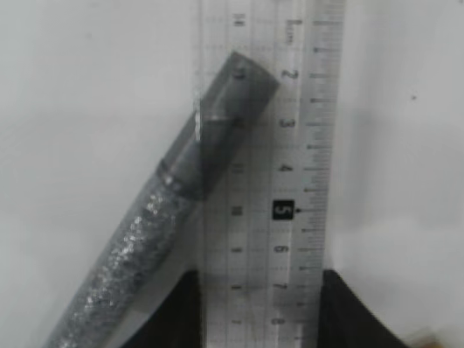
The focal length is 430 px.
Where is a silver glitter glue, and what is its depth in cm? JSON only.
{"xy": [146, 235], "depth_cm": 10.1}
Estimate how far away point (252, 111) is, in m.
0.093
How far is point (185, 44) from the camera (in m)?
0.097
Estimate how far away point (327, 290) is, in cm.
10.2
